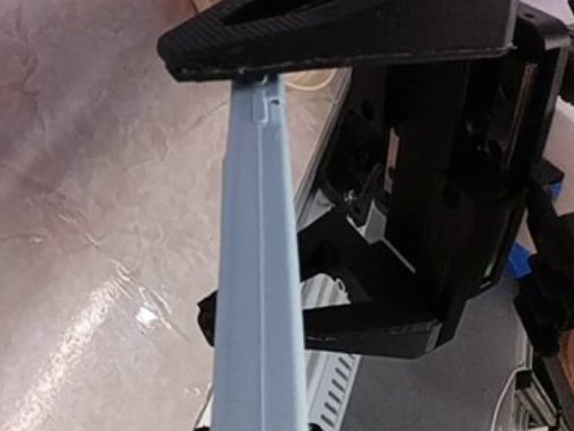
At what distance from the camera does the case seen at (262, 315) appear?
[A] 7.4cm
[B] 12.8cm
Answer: A
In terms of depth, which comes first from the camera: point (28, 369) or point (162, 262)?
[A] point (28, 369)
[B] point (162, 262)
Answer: A
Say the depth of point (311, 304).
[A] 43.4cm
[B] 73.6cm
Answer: A
